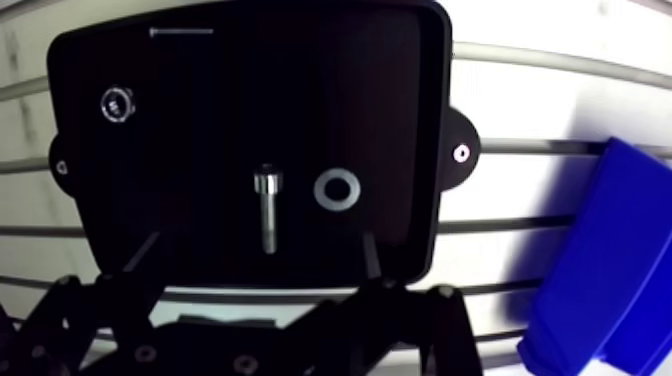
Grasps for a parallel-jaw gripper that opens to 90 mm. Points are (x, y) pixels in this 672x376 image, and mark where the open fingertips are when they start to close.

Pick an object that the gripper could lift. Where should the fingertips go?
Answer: [[106, 68], [136, 136]]

